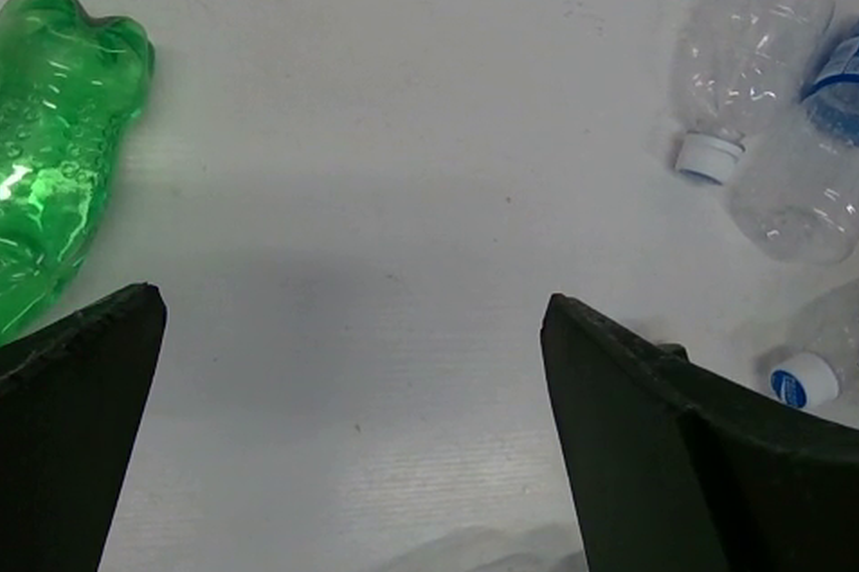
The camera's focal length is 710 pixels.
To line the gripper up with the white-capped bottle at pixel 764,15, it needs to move 24.0 cm to the right.
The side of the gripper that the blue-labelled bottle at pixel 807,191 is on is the right.
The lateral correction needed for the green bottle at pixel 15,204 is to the left.
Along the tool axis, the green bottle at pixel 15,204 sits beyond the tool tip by 8.1 cm.
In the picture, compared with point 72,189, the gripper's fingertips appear lower.
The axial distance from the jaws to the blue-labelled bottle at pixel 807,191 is 21.5 cm.
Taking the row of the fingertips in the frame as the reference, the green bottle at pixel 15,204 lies above it.
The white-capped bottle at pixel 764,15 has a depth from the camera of 43.0 cm.
